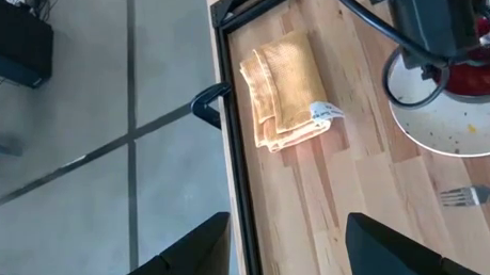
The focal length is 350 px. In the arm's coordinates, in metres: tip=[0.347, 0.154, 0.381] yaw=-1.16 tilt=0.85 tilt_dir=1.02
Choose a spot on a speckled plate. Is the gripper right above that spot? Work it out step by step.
Speckled plate: at (459, 129)
Where the gripper would land: (448, 268)
Gap right in the image: about 0.039 m
Gap up in the image: about 0.175 m
Image right, in the arm's axes = (cos(yaw), sin(yaw)) = (cos(-1.16), sin(-1.16)) = (0.399, -0.917)
Image up, in the arm's axes = (-sin(yaw), cos(yaw)) = (0.917, 0.399)
Move = gap right * image right + gap up * image up = 0.039 * (0.399, -0.917) + 0.175 * (0.917, 0.399) = (0.176, 0.034) m
New position = tip + move = (0.347, 0.154) + (0.176, 0.034) = (0.523, 0.188) m
Distance to move = sqrt(0.176^2 + 0.034^2) = 0.179 m
Lined up (within 0.02 m)? 0.179 >= 0.02, so no
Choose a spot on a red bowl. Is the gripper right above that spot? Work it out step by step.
Red bowl: at (483, 81)
Where the gripper would land: (448, 268)
Gap right in the image: about 0.073 m
Gap up in the image: about 0.204 m
Image right, in the arm's axes = (cos(yaw), sin(yaw)) = (cos(-1.16), sin(-1.16)) = (0.399, -0.917)
Image up, in the arm's axes = (-sin(yaw), cos(yaw)) = (0.917, 0.399)
Move = gap right * image right + gap up * image up = 0.073 * (0.399, -0.917) + 0.204 * (0.917, 0.399) = (0.216, 0.014) m
New position = tip + move = (0.347, 0.154) + (0.216, 0.014) = (0.563, 0.168) m
Distance to move = sqrt(0.216^2 + 0.014^2) = 0.216 m
Lined up (within 0.02 m)? 0.216 >= 0.02, so no
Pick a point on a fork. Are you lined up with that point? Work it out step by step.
Fork: at (473, 195)
Where the gripper would land: (448, 268)
Gap right in the image: about 0.041 m
Gap up in the image: about 0.086 m
Image right, in the arm's axes = (cos(yaw), sin(yaw)) = (cos(-1.16), sin(-1.16)) = (0.399, -0.917)
Image up, in the arm's axes = (-sin(yaw), cos(yaw)) = (0.917, 0.399)
Move = gap right * image right + gap up * image up = 0.041 * (0.399, -0.917) + 0.086 * (0.917, 0.399) = (0.095, -0.003) m
New position = tip + move = (0.347, 0.154) + (0.095, -0.003) = (0.442, 0.151) m
Distance to move = sqrt(0.095^2 + (-0.003)^2) = 0.095 m
Lined up (within 0.02 m)? 0.095 >= 0.02, so no
